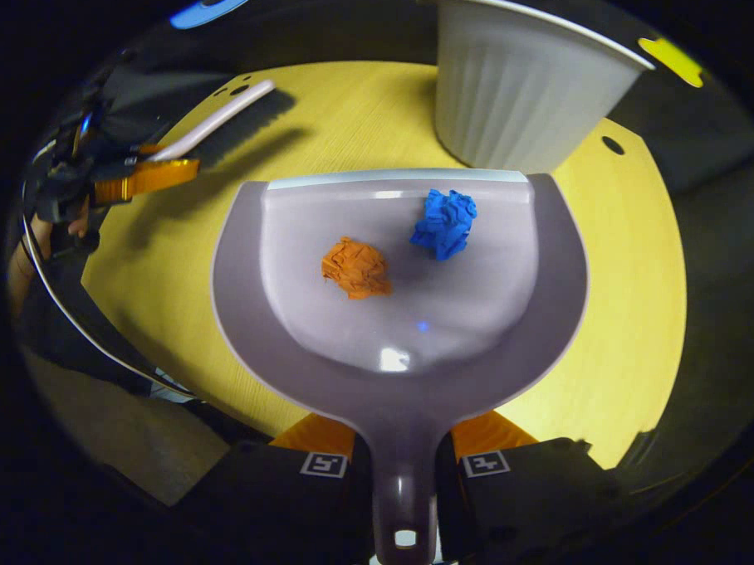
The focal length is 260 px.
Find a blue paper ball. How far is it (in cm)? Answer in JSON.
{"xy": [444, 224], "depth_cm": 15.0}
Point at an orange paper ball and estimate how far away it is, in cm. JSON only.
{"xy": [356, 269], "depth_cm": 15.0}
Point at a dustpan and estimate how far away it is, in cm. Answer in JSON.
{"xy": [401, 299], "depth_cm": 14.9}
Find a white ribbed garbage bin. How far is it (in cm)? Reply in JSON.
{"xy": [521, 92], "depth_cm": 13.4}
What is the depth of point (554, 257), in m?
0.133
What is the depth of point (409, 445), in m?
0.086
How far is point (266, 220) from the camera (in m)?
0.159
